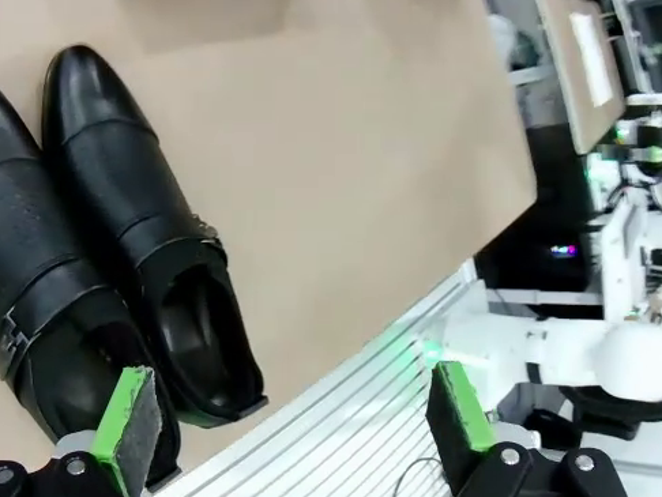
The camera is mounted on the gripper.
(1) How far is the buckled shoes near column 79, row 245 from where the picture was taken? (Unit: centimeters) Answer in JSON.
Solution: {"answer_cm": 24.2}
